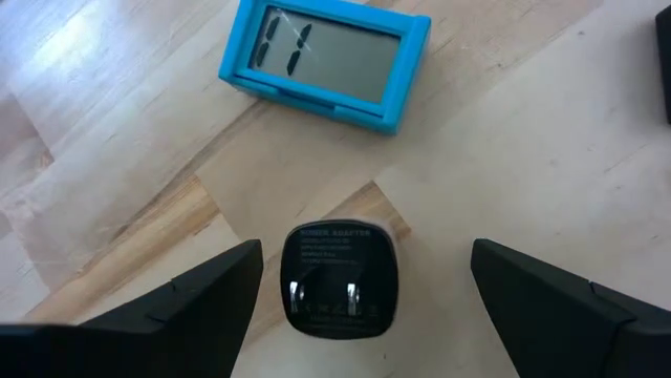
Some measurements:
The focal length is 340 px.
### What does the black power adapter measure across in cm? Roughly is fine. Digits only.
3

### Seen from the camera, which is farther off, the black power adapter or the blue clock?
blue clock

